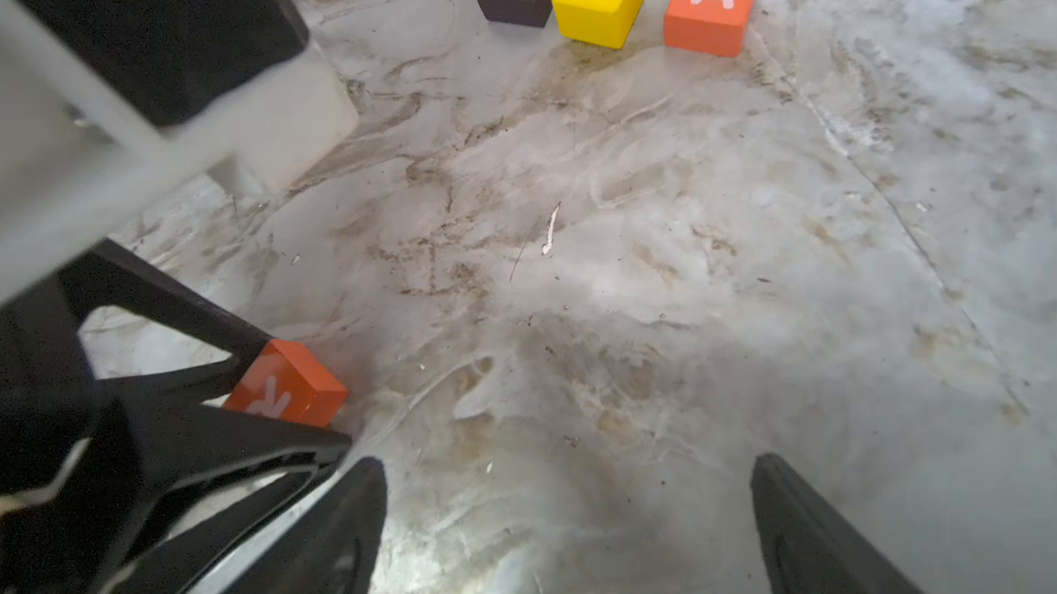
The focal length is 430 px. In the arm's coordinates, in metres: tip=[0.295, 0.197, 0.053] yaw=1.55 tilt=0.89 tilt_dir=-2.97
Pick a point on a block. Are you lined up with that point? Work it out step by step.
Block: pixel (714, 4)
Going straight down, the gripper lands at: (603, 467)
Gap right in the picture ~ 0.047 m
Gap up in the picture ~ 0.143 m
Picture right, in the arm's axes = (cos(yaw), sin(yaw)) = (cos(1.55), sin(1.55)) = (0.021, 1.000)
Picture up, in the arm's axes = (-sin(yaw), cos(yaw)) = (-1.000, 0.021)
Move = gap right * picture right + gap up * picture up = 0.047 * (0.021, 1.000) + 0.143 * (-1.000, 0.021) = (-0.142, 0.050) m
New position = tip + move = (0.295, 0.197) + (-0.142, 0.050) = (0.153, 0.247) m
Length of the move = sqrt((-0.142)**2 + 0.050**2) = 0.151 m
Lined up (within 0.02 m)? 0.151 >= 0.02, so no
